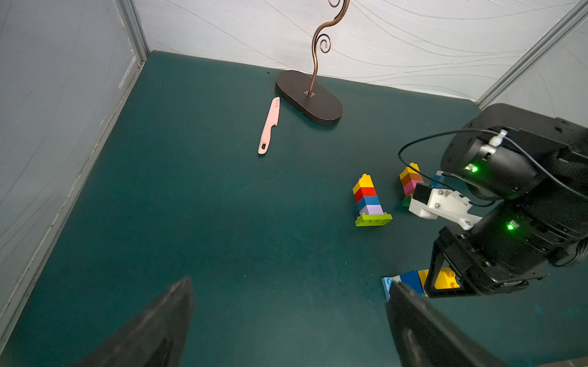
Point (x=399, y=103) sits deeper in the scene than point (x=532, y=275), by 19 in.
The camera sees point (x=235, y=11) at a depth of 21 in.
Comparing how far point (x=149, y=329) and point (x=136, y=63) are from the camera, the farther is point (x=136, y=63).
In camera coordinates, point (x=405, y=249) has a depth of 16 in.
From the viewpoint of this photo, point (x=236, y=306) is 12 in away.
